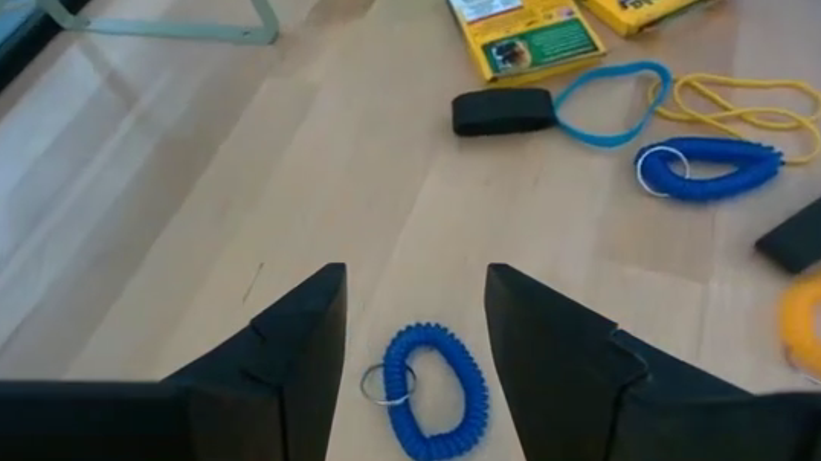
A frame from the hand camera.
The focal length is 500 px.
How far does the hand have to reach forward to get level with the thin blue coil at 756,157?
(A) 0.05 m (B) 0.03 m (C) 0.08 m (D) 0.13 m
(D)
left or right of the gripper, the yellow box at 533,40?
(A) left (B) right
(B)
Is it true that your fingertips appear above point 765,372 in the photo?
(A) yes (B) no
(A)
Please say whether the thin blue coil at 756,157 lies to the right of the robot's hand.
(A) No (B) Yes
(B)
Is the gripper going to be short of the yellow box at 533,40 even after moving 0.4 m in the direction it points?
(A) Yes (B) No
(B)
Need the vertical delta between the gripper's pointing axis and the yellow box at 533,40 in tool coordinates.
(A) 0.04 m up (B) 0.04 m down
(A)
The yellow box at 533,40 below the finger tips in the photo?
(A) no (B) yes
(A)
